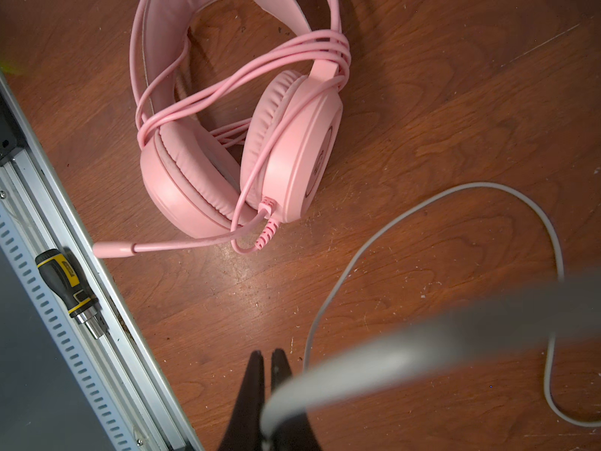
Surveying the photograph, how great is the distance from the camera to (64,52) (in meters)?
0.240

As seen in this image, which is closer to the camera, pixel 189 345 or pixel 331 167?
pixel 331 167

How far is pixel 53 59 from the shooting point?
242 millimetres

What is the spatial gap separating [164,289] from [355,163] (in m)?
0.252

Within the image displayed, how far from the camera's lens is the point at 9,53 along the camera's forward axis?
24.3 cm

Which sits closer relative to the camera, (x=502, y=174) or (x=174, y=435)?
(x=502, y=174)

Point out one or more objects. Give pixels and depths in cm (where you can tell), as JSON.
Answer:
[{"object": "pink headset", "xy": [292, 156], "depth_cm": 14.9}, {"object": "cable", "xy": [393, 223]}]

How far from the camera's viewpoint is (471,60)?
8.84 inches

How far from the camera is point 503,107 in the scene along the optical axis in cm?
23.0

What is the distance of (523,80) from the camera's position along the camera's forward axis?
226 millimetres

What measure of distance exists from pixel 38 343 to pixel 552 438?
1.990ft

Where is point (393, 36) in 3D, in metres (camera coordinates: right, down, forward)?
(0.077, -0.149, 0.223)

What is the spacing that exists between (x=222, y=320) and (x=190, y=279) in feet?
0.191

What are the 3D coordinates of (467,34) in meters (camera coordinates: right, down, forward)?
(0.132, -0.144, 0.221)

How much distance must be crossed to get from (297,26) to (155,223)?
229 millimetres

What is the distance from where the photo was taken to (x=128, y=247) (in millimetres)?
132

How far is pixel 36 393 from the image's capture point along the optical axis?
0.329 m

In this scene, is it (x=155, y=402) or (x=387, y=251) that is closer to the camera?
(x=387, y=251)
